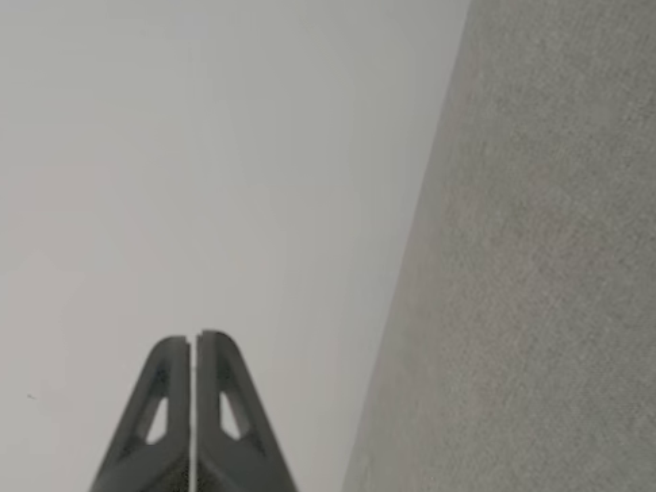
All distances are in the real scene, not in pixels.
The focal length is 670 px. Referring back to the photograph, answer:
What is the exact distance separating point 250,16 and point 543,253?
0.301 m

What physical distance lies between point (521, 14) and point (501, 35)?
0.058 feet

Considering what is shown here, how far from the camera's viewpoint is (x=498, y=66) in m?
0.319

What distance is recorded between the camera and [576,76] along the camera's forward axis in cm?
25.8

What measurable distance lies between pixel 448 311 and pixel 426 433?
0.074 metres

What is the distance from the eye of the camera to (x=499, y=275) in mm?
306

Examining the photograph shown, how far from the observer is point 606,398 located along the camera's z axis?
0.235 metres

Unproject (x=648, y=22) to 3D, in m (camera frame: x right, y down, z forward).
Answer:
(0.094, -0.067, 0.221)

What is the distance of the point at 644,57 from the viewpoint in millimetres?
223

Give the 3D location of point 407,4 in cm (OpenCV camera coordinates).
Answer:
(5.6, -17.7, 51.1)

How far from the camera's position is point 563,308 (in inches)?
10.16

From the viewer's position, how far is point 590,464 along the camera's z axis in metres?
0.242

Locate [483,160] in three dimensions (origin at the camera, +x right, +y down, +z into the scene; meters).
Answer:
(0.069, -0.039, 0.329)

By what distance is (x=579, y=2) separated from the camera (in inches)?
10.14

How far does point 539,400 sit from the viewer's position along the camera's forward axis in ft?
0.893
